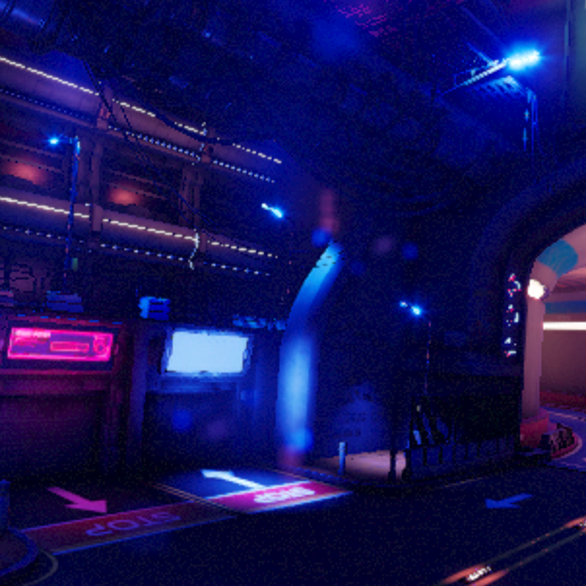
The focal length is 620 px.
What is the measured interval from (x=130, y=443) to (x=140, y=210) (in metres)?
11.1

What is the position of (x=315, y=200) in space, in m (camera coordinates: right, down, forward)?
(1.12, -4.30, 29.73)

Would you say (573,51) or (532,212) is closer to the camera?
(573,51)

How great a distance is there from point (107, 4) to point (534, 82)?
17248 millimetres

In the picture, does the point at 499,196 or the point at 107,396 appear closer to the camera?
the point at 107,396

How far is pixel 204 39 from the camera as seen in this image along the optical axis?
14.9 metres

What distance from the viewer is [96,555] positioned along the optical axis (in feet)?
39.9

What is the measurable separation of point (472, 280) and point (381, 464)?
853 centimetres

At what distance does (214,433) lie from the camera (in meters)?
22.7

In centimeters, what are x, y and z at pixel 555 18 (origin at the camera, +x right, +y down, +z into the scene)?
(1017, -1051, 2417)

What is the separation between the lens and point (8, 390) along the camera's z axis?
1741 cm

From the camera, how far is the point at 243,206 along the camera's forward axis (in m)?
31.2

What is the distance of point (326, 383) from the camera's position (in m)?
23.4

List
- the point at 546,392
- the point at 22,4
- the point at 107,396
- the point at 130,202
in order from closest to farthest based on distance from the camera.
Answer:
the point at 22,4 → the point at 107,396 → the point at 130,202 → the point at 546,392

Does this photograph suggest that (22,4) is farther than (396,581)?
Yes

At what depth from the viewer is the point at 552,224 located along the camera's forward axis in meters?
27.0

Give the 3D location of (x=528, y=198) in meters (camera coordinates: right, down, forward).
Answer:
(9.53, -3.73, 24.93)

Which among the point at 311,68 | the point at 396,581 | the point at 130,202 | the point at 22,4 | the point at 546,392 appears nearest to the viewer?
the point at 396,581

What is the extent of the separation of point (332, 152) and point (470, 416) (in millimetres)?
12000

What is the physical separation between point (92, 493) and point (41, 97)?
14.5 metres

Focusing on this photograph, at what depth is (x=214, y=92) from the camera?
53.4 feet

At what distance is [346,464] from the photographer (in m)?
22.2

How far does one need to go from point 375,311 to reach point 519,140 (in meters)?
8.53
